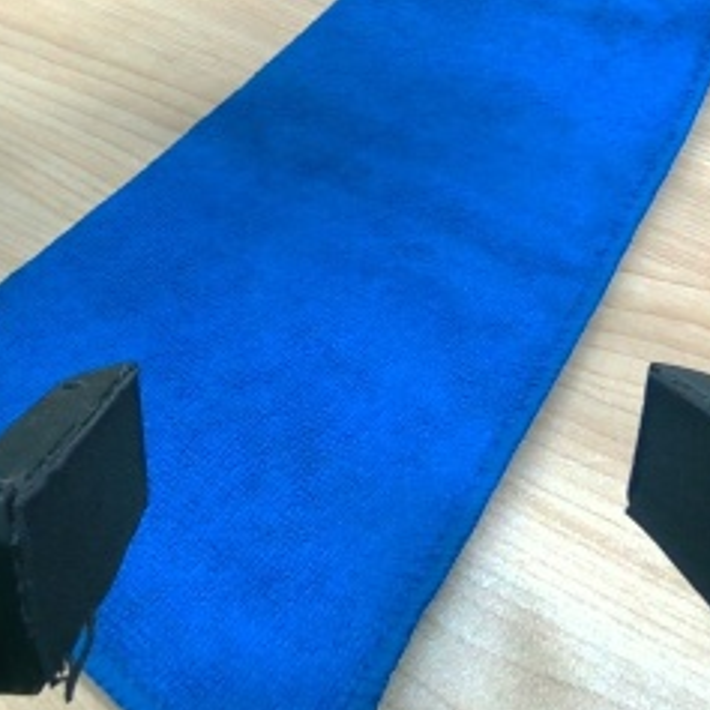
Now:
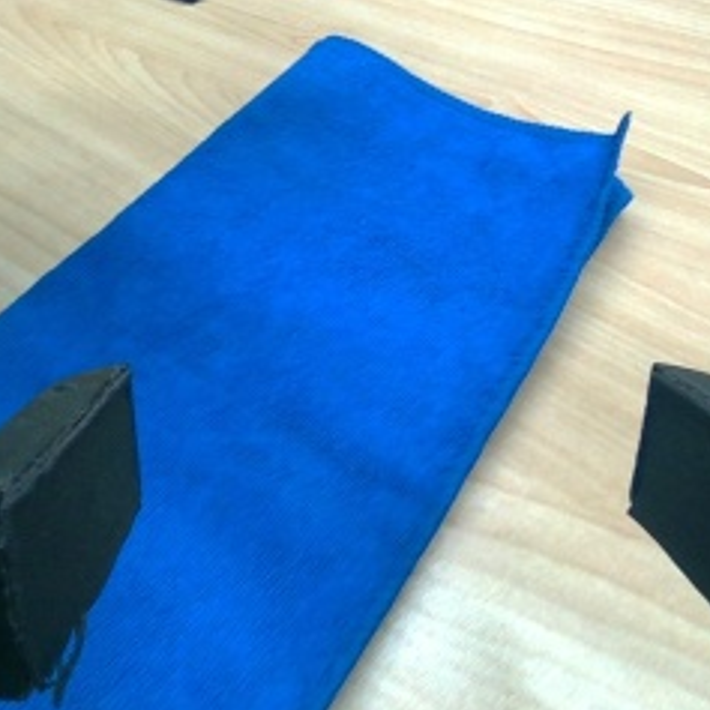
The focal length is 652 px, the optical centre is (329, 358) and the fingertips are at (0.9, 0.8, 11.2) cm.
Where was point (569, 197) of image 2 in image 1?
[687, 34]
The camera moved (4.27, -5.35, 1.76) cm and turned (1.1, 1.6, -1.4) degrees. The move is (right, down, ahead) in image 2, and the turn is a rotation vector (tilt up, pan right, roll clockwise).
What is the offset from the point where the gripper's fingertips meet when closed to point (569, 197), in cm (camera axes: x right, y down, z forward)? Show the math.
Match in image 1: (687, 34)
Lens distortion: small
With the camera's turn undone = (687, 34) rotated by (-1.1, -1.6, 1.4) degrees = (668, 62)
Shift in y = 62 - 197 = -135 px
Pixels from centre = 62 - 358 = -296 px
Depth = (focal length * move down - pixels from centre * move ahead) / shift = (652 * (-5.35) - (-296) * 1.76) / (-135) = (-3488.2 - (-520.96)) / (-135) = -2967.24 / (-135) = 22.0 cm
Right of the camera = (x - centre x) * depth / focal length = (569 - 329) * 22.0 / 652 = 8.1 cm
Down from the camera = (y - centre y) * depth / focal length = (197 - 358) * 22.0 / 652 = -5.4 cm
From the fingertips = (right, down, depth) - fingertips = (8.1, -5.4, 22.0) - (0.9, 0.8, 11.2) = (7.2, -6.2, 10.8) cm
Is that point where the fingertips would close? no
